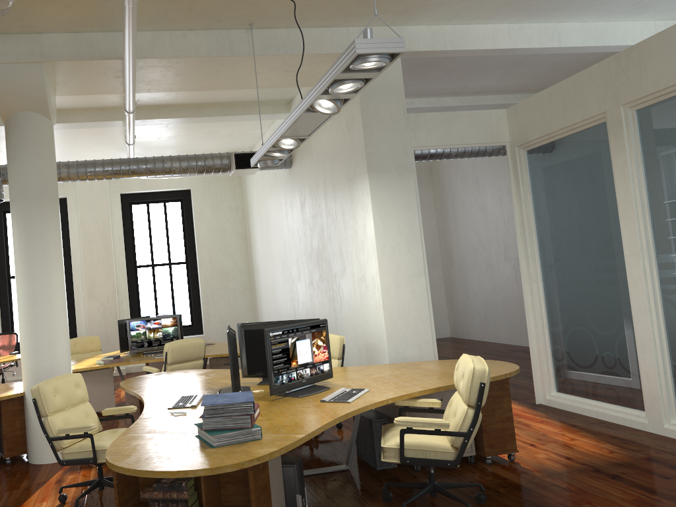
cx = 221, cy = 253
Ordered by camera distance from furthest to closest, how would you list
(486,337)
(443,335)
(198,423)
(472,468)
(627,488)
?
(443,335) > (486,337) > (472,468) > (627,488) > (198,423)

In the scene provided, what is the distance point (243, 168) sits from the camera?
893cm

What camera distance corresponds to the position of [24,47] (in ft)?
19.8

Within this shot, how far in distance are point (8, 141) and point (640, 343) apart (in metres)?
6.49

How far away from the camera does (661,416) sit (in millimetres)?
5127

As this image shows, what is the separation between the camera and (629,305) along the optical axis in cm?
545

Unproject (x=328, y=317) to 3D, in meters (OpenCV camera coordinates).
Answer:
(1.51, 0.89, 8.21)

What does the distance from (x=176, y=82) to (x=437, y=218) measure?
913cm

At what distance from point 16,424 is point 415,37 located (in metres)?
6.16

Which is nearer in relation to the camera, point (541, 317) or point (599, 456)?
point (599, 456)

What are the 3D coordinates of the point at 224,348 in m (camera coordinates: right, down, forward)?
(0.06, 1.42, 8.71)

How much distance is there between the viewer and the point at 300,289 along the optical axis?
947 centimetres

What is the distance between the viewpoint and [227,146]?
1168 cm

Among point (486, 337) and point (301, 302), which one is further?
point (486, 337)

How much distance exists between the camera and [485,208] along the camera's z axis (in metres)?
12.1

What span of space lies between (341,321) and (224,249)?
5803 mm

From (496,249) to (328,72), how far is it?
956 centimetres

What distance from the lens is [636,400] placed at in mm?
5458

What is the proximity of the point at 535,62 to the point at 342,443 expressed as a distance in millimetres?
6220

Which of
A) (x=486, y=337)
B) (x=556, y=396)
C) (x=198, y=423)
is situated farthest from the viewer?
(x=486, y=337)

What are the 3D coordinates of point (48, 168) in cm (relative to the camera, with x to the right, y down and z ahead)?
(-187, -93, 635)

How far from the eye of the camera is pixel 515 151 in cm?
673

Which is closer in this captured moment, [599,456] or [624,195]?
[599,456]
